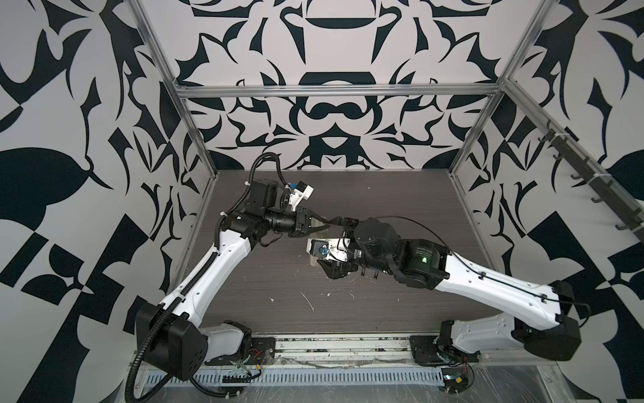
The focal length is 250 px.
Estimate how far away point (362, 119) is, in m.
1.072
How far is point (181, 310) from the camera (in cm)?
40.8
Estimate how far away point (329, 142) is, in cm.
116.2
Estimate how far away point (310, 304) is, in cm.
84.1
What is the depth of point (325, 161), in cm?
123.5
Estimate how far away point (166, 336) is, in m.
0.387
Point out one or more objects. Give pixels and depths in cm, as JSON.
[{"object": "aluminium frame back bar", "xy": [184, 91], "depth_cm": 94.3}]
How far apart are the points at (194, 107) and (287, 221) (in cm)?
70.4
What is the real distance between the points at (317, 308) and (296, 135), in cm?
70.5
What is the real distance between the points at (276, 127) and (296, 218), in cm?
60.3
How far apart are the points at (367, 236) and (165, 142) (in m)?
0.847
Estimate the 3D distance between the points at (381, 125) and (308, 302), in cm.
76.5
